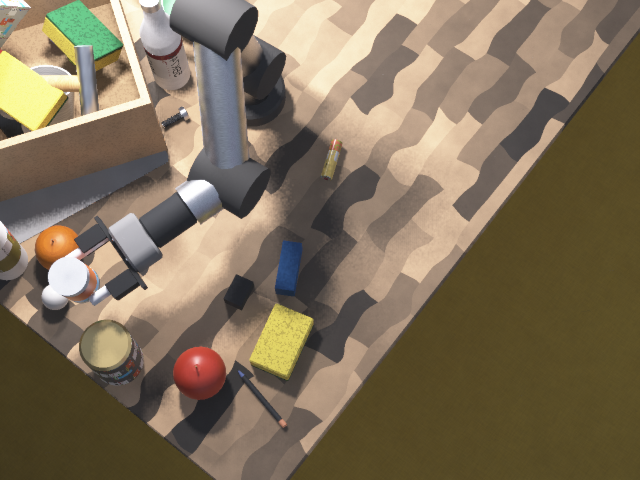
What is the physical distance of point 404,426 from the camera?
2370 mm

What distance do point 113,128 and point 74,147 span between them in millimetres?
68

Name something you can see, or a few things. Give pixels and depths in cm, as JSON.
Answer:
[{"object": "battery", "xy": [331, 160], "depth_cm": 169.9}, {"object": "bottle", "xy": [163, 47], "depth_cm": 163.2}]

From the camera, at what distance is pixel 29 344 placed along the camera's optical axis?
96.10 inches

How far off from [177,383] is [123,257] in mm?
201

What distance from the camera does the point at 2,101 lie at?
1.597 metres

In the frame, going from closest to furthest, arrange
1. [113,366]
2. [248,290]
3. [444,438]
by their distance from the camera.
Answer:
[113,366], [248,290], [444,438]

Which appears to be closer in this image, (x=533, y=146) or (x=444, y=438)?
(x=533, y=146)

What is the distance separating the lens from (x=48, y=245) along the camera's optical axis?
161.1 centimetres

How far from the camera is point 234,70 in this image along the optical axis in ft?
4.744

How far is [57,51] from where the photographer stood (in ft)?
5.857

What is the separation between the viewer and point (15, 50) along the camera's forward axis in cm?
178.7

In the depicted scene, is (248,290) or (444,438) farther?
(444,438)

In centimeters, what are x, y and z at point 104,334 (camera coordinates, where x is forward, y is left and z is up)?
(151.8, 30.2, -13.2)

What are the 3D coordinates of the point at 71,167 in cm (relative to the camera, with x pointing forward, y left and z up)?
(167.3, 38.4, 11.2)

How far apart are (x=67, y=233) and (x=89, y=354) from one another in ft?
0.697

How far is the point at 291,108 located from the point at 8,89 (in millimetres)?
440

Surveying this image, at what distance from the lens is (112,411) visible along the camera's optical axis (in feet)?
7.839
